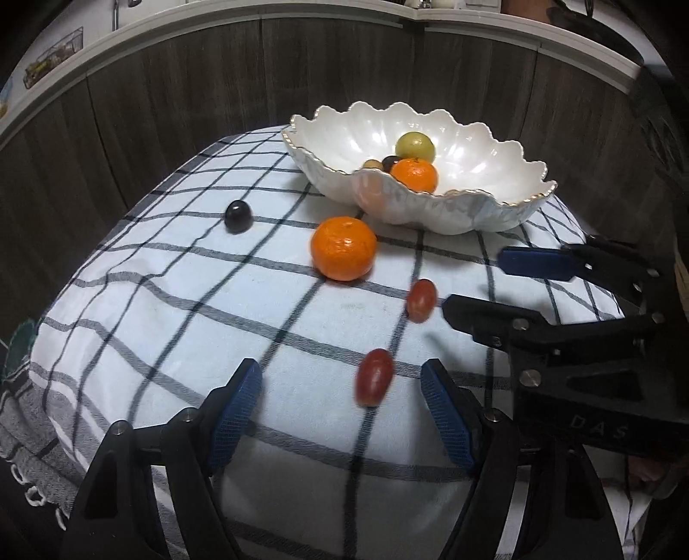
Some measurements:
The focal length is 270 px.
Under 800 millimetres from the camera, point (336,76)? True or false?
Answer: true
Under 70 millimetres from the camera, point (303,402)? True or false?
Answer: false
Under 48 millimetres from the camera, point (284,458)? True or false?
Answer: false
